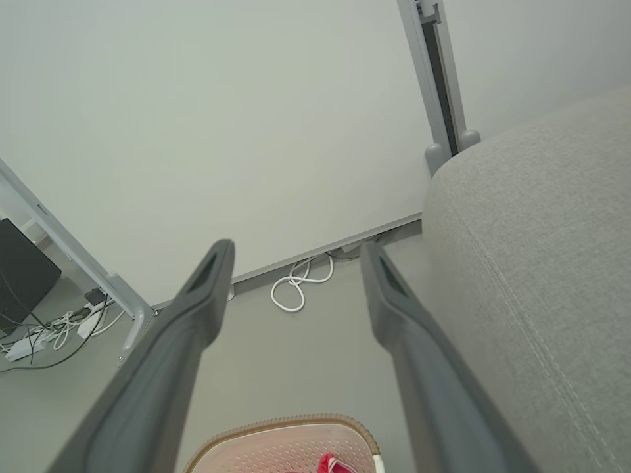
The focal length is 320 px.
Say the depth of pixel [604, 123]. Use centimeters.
about 33.3 cm
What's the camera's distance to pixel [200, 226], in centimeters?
about 84.9 cm
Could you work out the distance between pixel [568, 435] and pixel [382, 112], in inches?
about 24.9 in
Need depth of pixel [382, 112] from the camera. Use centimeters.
about 68.9 cm
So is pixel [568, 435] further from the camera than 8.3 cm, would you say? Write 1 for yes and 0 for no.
1
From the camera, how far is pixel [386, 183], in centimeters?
about 78.5 cm
